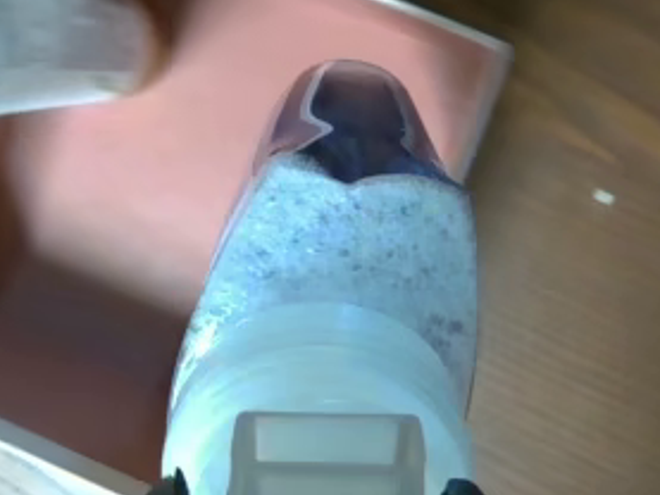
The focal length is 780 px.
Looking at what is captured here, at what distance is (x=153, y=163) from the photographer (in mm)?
342

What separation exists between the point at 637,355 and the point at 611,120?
0.328 ft

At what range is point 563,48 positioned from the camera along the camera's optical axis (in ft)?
1.022

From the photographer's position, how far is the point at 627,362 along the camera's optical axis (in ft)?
1.082

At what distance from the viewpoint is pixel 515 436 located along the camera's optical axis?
342mm

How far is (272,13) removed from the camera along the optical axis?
1.058 feet

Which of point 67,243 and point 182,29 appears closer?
point 182,29

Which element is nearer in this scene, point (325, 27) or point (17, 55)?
point (17, 55)

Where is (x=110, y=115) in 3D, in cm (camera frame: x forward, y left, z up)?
(34.1, 9.7, 5.8)

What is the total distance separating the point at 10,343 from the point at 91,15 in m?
0.165

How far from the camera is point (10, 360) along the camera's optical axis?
0.335 meters

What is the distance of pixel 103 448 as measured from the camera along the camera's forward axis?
0.292m

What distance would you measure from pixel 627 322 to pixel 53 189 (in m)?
0.260

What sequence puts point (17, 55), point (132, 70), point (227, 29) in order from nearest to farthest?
point (17, 55) < point (132, 70) < point (227, 29)

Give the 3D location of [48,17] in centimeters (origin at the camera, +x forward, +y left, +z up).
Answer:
(23.6, 8.6, 7.0)

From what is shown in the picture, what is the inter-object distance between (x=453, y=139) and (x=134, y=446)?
0.178m

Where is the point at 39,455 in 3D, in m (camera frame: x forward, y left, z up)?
(0.273, 0.104, -0.075)

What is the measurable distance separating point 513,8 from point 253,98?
11.2 cm

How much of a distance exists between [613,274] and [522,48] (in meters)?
0.101

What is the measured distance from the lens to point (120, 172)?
345 mm

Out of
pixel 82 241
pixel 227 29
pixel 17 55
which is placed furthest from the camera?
pixel 82 241

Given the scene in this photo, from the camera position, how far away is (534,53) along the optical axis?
31.3 centimetres

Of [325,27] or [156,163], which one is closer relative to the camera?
[325,27]
